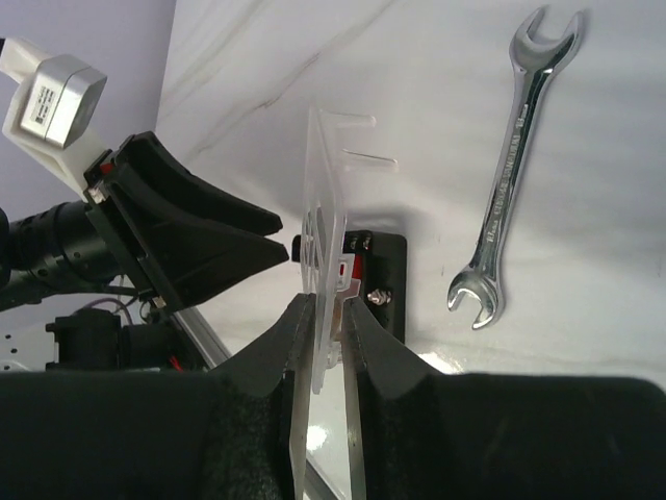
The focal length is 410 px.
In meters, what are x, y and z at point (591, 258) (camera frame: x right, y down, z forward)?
(0.121, 0.003, 0.191)

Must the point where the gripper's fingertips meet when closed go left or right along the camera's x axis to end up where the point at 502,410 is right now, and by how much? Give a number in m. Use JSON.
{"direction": "right", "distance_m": 0.019}

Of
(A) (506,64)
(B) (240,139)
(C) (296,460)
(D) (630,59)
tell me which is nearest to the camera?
(C) (296,460)

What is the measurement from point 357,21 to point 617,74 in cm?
20.4

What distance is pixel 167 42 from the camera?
697mm

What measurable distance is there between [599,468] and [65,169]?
270 mm

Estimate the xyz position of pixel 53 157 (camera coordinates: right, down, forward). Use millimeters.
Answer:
(-156, -53, 224)

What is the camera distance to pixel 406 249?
273mm

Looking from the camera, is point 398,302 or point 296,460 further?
point 398,302

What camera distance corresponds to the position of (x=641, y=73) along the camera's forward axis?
17.9cm

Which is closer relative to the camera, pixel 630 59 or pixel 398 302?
pixel 630 59

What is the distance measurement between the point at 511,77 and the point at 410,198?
92mm

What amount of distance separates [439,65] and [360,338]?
0.733ft

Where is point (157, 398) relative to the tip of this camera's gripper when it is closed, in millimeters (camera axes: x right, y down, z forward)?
(-8, -6, -117)

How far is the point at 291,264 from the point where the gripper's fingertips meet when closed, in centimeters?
22.9

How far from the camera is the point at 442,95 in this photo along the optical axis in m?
0.258

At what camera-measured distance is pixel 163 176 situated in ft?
0.953

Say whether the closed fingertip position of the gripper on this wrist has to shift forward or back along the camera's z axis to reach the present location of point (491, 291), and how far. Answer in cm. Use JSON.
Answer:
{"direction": "forward", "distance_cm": 7.4}

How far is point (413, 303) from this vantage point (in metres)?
0.269

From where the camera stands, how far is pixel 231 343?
46.3cm

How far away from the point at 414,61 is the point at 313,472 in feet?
1.077

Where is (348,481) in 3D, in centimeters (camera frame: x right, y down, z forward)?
(0.9, 17.4, 30.8)

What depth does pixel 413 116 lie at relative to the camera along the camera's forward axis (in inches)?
10.83

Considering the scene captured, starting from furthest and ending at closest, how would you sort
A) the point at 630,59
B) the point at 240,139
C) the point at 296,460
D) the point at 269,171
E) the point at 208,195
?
the point at 240,139 > the point at 269,171 > the point at 208,195 > the point at 630,59 > the point at 296,460

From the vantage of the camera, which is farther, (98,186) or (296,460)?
(98,186)

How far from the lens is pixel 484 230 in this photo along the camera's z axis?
23.2cm

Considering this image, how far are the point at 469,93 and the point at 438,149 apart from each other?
0.121 ft
